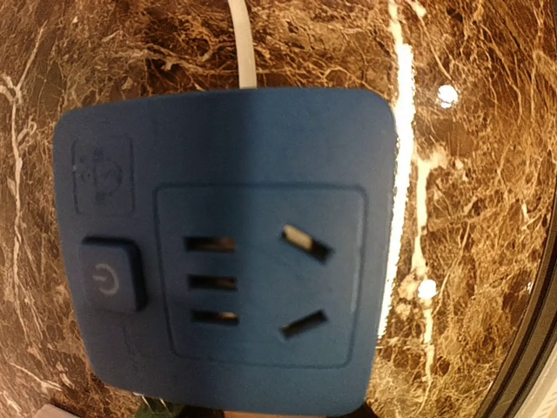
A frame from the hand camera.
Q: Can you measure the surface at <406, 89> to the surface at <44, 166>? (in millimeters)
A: Close to 196mm.
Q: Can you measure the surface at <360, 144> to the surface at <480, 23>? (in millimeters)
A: Close to 147mm.
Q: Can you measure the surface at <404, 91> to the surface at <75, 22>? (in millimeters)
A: Close to 178mm.
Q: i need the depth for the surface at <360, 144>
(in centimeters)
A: Estimated at 3.9cm.
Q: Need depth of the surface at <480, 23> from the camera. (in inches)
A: Roughly 4.2in from the viewpoint.
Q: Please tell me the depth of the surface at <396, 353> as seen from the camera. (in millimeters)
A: Looks like 149mm.
